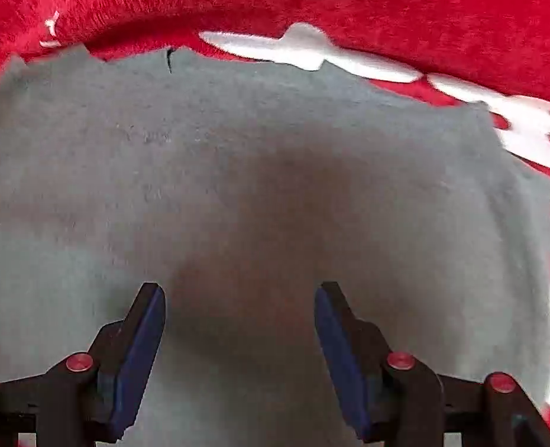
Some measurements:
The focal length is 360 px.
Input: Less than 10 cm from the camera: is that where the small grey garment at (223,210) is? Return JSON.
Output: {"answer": false}
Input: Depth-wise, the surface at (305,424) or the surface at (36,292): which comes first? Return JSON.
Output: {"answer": "surface at (305,424)"}
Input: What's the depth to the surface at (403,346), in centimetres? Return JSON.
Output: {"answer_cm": 15}
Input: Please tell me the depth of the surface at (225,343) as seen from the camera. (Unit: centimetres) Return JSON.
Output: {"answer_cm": 15}
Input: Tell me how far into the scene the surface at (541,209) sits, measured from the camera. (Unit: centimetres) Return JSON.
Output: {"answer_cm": 18}
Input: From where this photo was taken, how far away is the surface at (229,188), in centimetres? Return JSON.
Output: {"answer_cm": 20}
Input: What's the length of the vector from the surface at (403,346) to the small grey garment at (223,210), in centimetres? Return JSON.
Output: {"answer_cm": 11}
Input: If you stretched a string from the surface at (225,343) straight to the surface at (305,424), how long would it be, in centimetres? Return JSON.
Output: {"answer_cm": 5}
